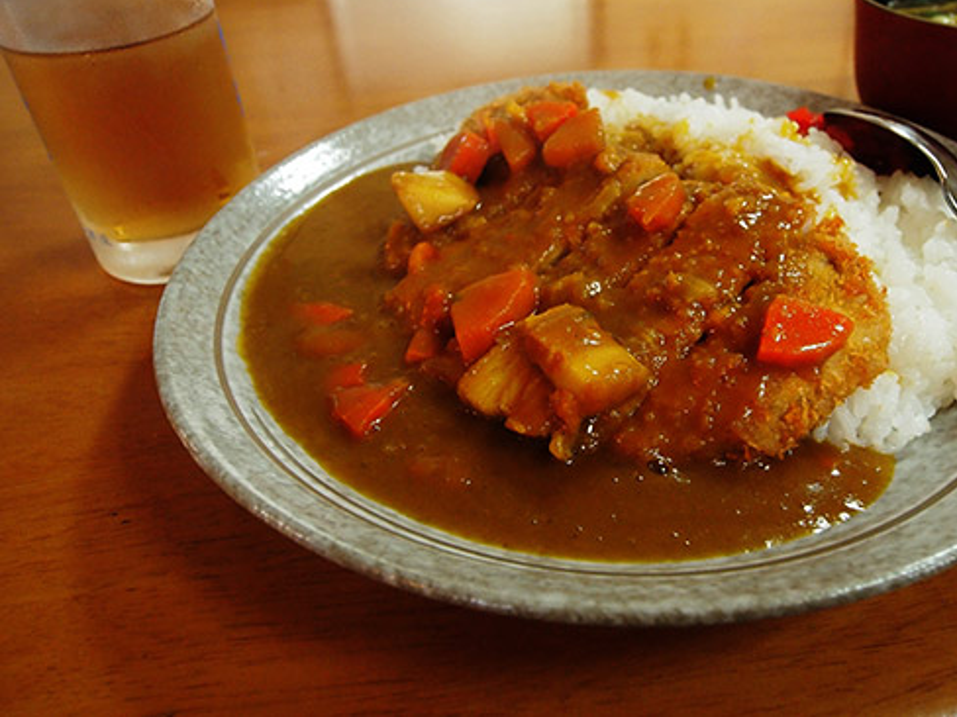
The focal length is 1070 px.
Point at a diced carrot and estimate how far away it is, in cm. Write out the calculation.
Location: (491, 308)
Endpoints: (457, 341), (530, 271)
Size in the image = √((530 - 457)² + (341 - 271)²) = 101 px
Physical size ≈ 2.9 cm
Distance = focal length · physical size / size in the image = 1070 · 2.9 / 101 = 30.7 cm
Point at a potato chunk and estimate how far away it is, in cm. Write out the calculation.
Location: (581, 359)
Endpoints: (528, 318), (628, 396)
Size in the image = √((628 - 528)² + (396 - 318)²) = 127 px
Physical size ≈ 3.4 cm
Distance = focal length · physical size / size in the image = 1070 · 3.4 / 127 = 28.6 cm
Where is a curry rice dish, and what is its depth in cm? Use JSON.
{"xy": [626, 326], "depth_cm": 30.1}
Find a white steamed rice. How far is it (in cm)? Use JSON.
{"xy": [899, 251], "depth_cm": 34.6}
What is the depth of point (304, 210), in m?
0.375
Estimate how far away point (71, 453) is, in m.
0.293
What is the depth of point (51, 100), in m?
0.337
